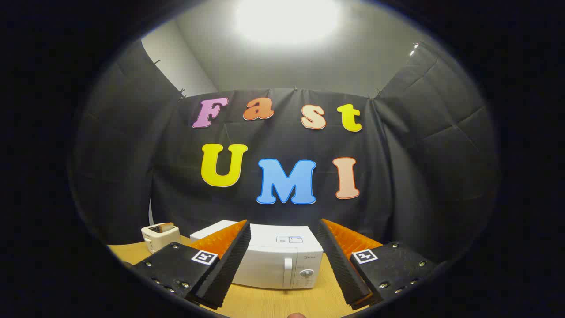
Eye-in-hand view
Of the vertical handle at pixel (288,270) and pixel (402,170), the shallower in depth is the vertical handle at pixel (288,270).
The distance from the camera to pixel (282,231) is 479 millimetres.
Pixel (328,171) lies at roughly 818 millimetres from the camera.
When pixel (347,87) and pixel (387,202) are compared by camera distance, the farther is pixel (347,87).
